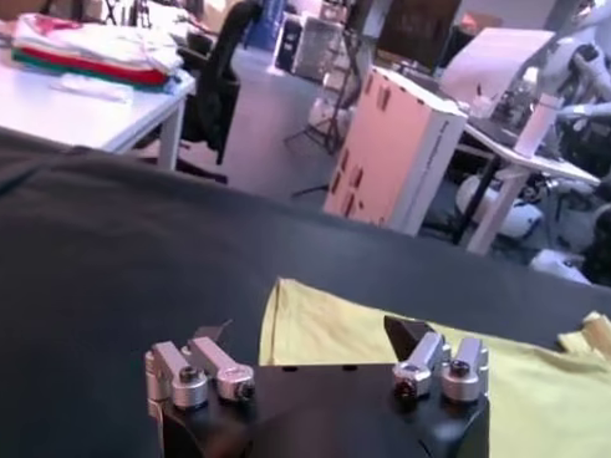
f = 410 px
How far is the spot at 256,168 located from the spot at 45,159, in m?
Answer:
2.23 metres.
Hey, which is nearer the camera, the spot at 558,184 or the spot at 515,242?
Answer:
The spot at 558,184.
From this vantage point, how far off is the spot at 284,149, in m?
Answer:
3.14 metres.
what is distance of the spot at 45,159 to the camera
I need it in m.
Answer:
0.48 metres.
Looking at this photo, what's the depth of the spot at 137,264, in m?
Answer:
0.37 metres.
